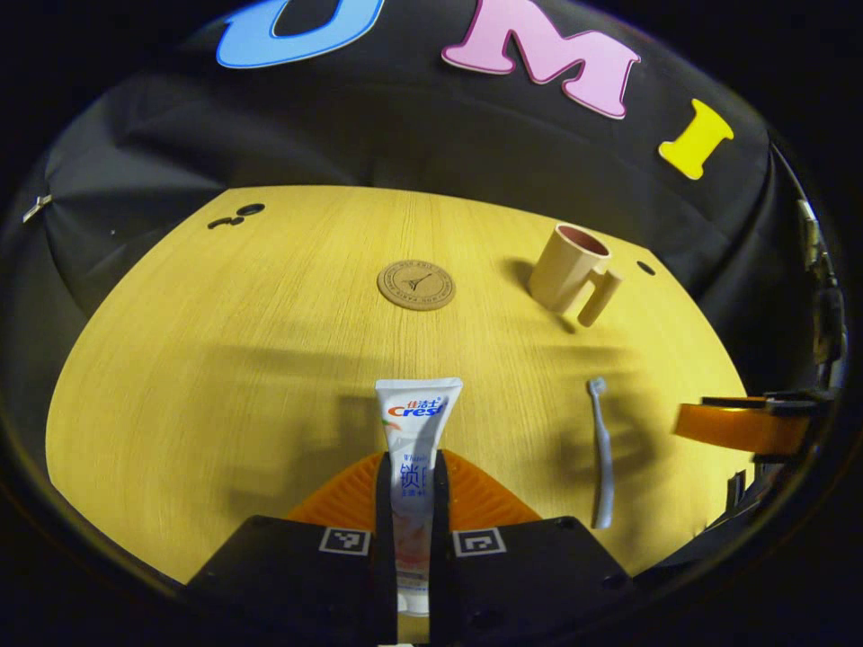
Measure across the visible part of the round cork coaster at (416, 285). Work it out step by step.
Physical size ≈ 9.0 cm
Edge pixels: (378, 285), (455, 285)
Size in the image = 455 - 378 = 77 px
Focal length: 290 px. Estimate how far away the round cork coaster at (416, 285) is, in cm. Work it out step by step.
Depth = focal length × physical size / size in the image = 290 × 9.0 / 77 = 33.9 cm
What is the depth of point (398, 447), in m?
0.136
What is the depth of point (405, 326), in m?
0.280
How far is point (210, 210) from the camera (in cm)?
40.2
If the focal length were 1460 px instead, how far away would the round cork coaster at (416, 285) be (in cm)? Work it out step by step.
Depth = focal length × physical size / size in the image = 1460 × 9.0 / 77 = 170.6 cm
